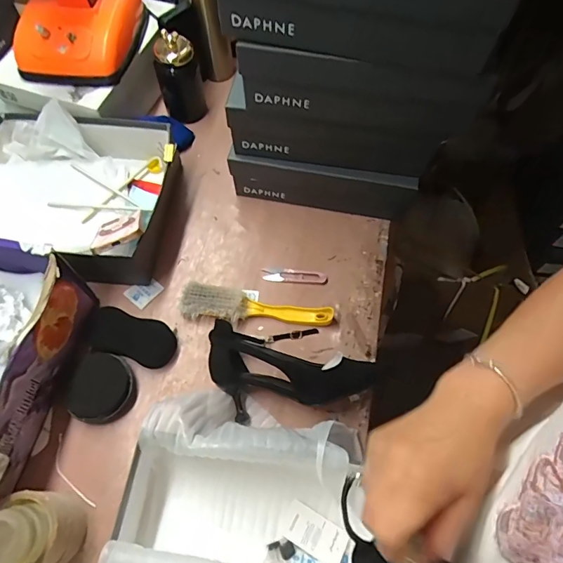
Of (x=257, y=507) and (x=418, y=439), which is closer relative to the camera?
(x=418, y=439)

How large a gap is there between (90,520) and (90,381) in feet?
0.574

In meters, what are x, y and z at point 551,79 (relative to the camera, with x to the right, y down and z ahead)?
(0.533, -0.399, 0.855)

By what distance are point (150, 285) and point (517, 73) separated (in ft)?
2.551

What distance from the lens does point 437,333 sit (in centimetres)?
120.9

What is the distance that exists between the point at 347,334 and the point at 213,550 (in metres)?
0.329

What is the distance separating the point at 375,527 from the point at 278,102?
48.9 cm

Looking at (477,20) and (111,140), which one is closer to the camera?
(477,20)

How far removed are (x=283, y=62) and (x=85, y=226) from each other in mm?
415

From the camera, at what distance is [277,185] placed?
714 mm

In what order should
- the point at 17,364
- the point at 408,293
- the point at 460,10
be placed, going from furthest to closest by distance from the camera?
the point at 408,293 → the point at 17,364 → the point at 460,10

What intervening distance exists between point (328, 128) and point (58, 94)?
47.5cm

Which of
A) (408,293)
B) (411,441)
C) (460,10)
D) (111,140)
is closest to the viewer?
(411,441)

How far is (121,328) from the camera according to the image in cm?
63.2

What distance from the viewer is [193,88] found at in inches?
30.57

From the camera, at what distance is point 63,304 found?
585 mm

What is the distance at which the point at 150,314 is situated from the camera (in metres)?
0.677

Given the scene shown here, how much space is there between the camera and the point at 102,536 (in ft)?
1.775

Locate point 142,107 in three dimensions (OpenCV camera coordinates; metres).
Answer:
(-0.285, -0.356, 0.884)

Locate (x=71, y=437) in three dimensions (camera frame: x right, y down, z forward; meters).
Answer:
(-0.283, 0.211, 0.584)

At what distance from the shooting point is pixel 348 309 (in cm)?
66.3

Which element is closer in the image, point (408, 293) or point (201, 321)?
point (201, 321)

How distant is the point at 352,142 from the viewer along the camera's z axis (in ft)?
1.973
